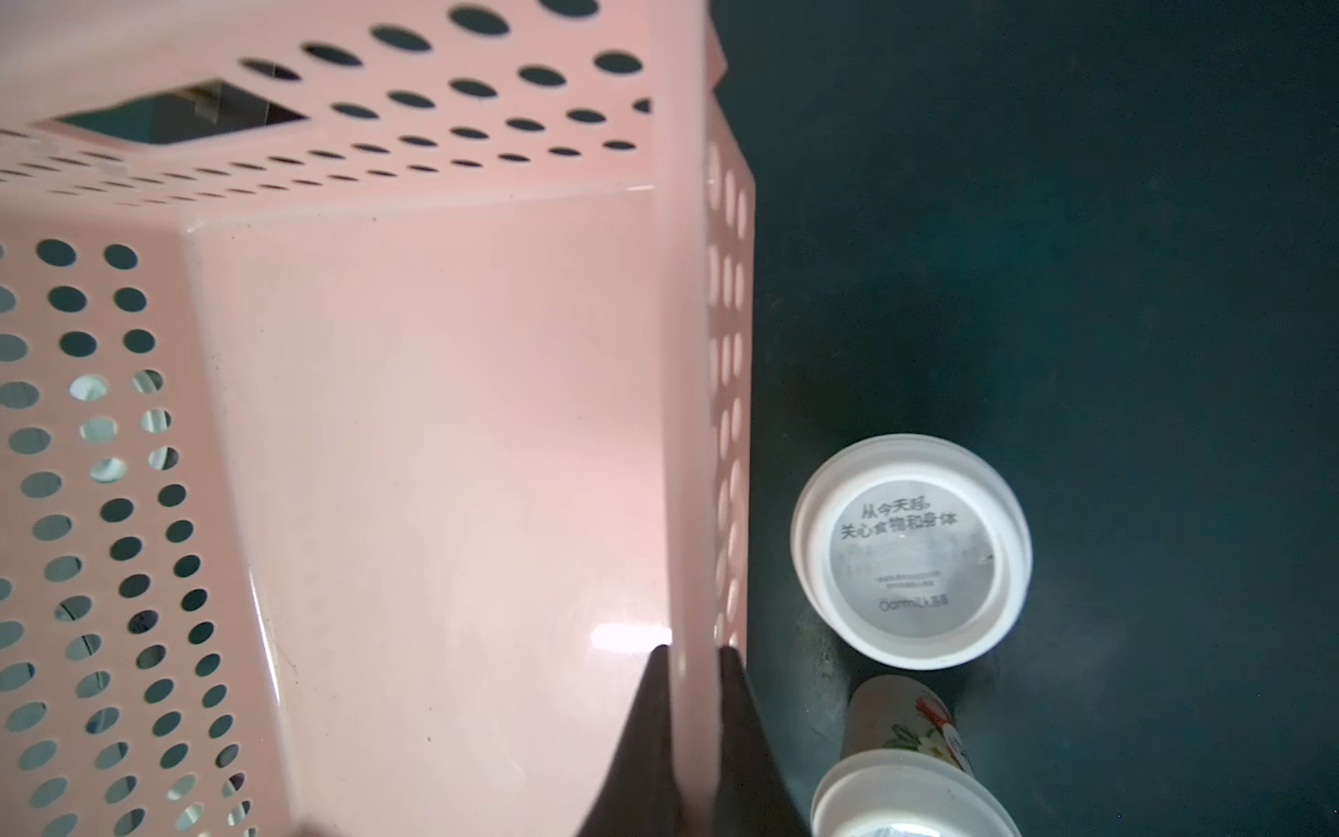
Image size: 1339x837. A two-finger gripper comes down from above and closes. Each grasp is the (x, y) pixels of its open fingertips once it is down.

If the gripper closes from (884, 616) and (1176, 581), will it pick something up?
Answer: No

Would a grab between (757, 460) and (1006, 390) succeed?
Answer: No

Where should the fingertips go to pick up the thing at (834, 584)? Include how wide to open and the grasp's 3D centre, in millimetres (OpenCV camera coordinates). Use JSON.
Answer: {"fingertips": [[780, 546], [1036, 499]], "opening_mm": 90, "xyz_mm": [80, 41, 177]}

